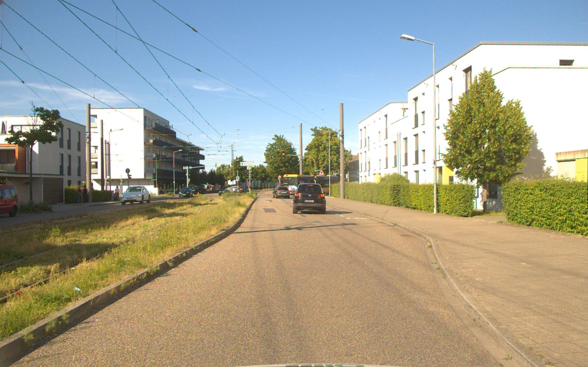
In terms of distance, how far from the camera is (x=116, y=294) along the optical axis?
6.60 meters

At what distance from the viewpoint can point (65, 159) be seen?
5602 centimetres

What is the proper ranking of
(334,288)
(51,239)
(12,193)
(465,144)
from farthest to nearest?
(12,193) → (465,144) → (51,239) → (334,288)

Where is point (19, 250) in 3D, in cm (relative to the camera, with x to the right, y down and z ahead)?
(-642, 153, 1135)

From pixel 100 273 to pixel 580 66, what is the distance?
96.2ft

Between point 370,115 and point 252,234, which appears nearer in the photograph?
point 252,234

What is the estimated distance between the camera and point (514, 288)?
6807 millimetres

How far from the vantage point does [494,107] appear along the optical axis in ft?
72.6

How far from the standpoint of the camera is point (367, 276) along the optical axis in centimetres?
847

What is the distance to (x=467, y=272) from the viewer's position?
26.9 ft

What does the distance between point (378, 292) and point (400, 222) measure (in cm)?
1331

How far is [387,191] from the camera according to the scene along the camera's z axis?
1387 inches

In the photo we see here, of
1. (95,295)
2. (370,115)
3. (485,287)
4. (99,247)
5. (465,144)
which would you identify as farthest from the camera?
(370,115)

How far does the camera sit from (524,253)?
32.9 feet

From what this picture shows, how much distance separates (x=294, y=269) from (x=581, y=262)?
200 inches

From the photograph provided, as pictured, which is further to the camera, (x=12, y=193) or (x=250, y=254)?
(x=12, y=193)

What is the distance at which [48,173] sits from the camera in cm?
5158

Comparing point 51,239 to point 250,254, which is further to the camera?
point 51,239

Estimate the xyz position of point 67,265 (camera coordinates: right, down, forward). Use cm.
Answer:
(-449, 156, 958)

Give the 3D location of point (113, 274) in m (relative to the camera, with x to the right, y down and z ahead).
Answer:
(-3.04, 1.47, 8.10)

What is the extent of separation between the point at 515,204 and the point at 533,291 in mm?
11908

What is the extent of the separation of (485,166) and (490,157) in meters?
1.22

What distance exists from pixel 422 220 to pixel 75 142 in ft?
166
